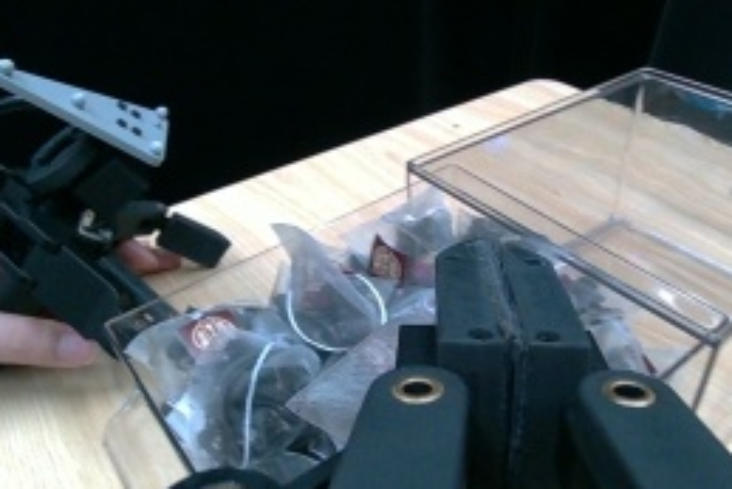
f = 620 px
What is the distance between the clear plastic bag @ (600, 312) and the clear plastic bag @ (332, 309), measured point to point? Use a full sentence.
Measured point to point, the clear plastic bag @ (600, 312) and the clear plastic bag @ (332, 309) are 96 millimetres apart.

